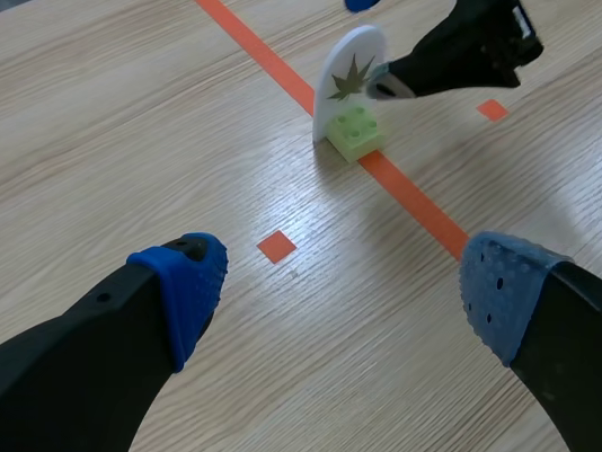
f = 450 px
Input: How big is the depth gap between pixel (223,65) and pixel (383,407)? (Unit: cm) No need to be exact. Don't use digits.
Output: fourteen centimetres
Input: How much distance lies between pixel (317,11) and the disc at (348,72), point to point? (Unit: cm) No need to be exact. Don't use digits.
Output: sixteen centimetres
Input: How much farther into the scene does pixel (96,98) lie than the disc at (348,72)? (Unit: cm) No need to be exact. Don't use digits.
Output: eight centimetres
